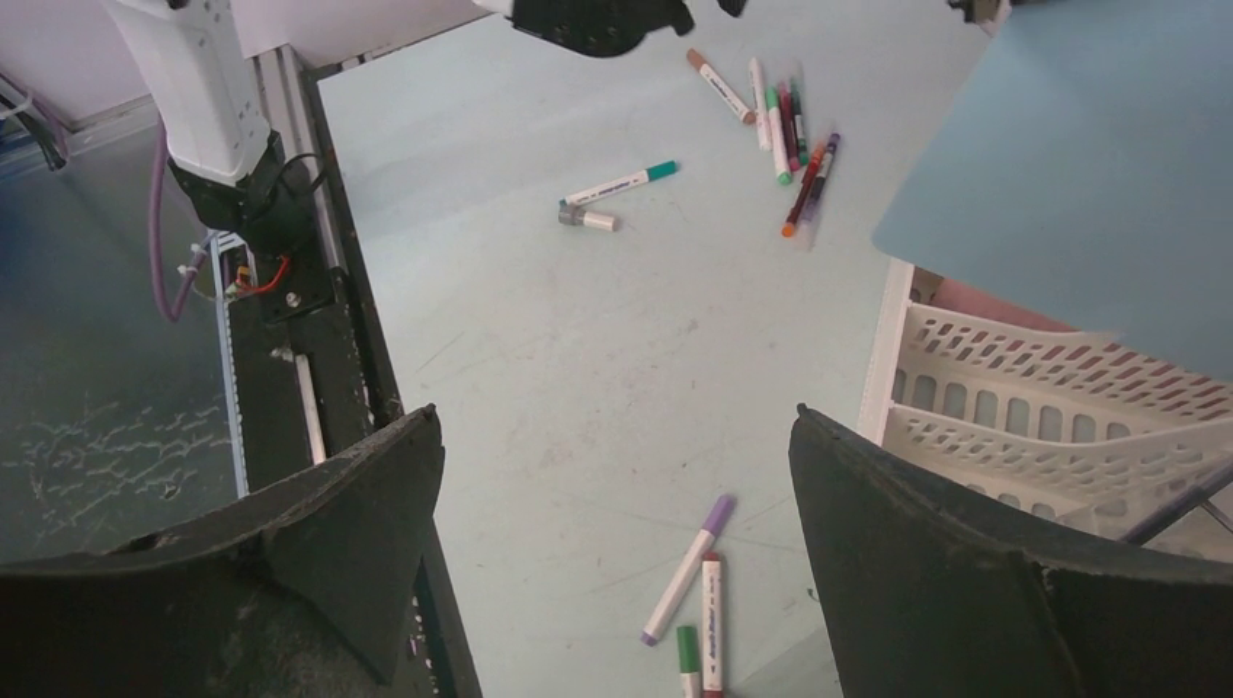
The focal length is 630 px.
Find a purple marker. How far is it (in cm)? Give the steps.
Location: (726, 502)
Opposite edges: (645, 643), (730, 496)
Size in the image = √((730 − 645)² + (643 − 496)²) = 170 px
True size ≈ 12.5 cm
Distance from the camera = focal length × true size / size in the image = 630 × 12.5 / 170 = 46.3 cm
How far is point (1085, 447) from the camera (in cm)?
38.5
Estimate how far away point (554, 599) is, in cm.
47.9
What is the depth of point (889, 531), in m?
0.095
